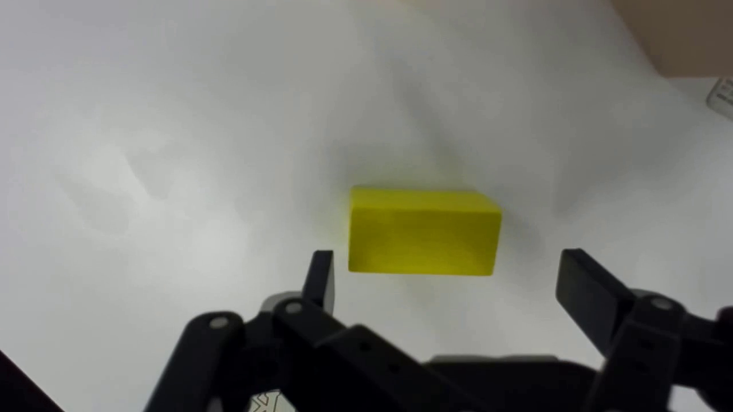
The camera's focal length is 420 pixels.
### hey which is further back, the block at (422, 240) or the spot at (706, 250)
spot at (706, 250)

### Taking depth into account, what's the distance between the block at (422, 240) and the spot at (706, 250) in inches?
5.8

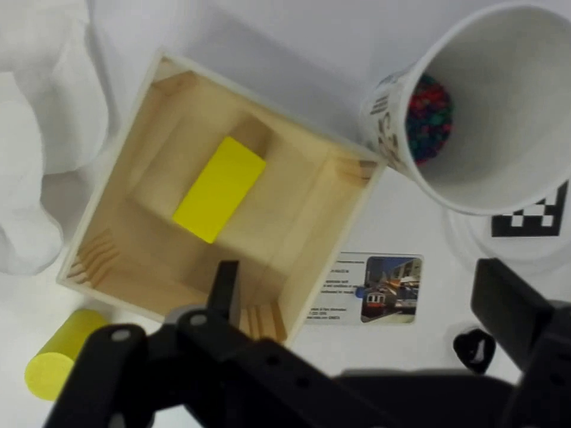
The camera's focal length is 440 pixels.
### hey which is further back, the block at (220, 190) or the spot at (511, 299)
block at (220, 190)

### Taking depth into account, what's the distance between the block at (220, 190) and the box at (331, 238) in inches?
2.8

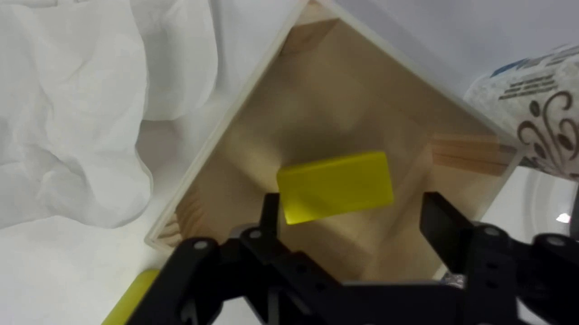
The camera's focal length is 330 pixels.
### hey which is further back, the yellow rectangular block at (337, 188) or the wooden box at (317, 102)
wooden box

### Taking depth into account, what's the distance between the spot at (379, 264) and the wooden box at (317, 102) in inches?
4.3

